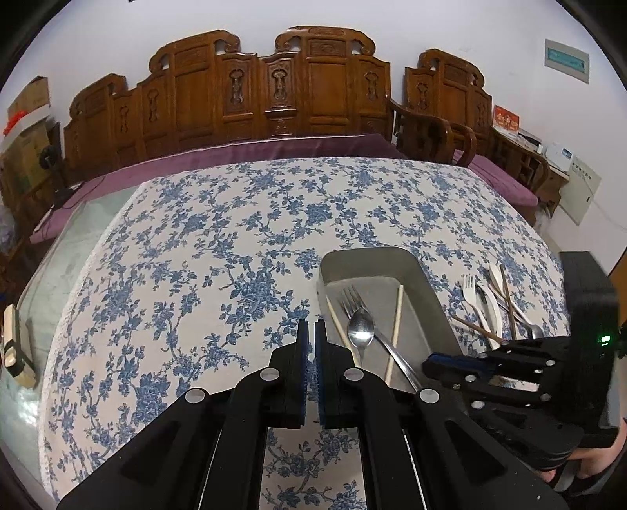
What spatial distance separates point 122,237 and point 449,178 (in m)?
0.840

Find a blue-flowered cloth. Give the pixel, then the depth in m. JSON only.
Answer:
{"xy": [235, 243], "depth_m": 0.370}

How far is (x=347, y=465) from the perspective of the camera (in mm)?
167

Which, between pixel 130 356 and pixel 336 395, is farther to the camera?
pixel 130 356

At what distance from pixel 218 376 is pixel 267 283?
139mm

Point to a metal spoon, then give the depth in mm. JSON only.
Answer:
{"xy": [360, 334], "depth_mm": 253}

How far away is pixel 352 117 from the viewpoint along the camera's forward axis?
1090mm

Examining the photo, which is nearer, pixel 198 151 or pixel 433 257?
pixel 433 257

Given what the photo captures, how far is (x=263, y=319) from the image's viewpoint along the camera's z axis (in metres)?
0.278

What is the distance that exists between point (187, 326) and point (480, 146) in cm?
181.1

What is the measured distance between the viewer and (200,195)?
0.477m

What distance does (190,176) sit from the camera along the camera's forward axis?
1.781 ft

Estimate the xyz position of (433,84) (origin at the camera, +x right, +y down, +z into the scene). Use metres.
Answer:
(0.713, -1.081, 0.985)

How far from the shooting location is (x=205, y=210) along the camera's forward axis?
43.4 cm

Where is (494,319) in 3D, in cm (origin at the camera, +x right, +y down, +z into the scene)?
(26.7, 7.7, 27.5)

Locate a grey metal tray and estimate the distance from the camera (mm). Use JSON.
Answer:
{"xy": [419, 270], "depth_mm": 272}

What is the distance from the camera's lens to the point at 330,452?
0.177 meters

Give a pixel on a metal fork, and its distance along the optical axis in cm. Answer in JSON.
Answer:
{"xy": [351, 301], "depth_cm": 29.6}

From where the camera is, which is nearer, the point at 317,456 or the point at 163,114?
the point at 317,456

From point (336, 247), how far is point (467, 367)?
25.9cm

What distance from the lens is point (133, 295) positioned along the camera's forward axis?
289mm
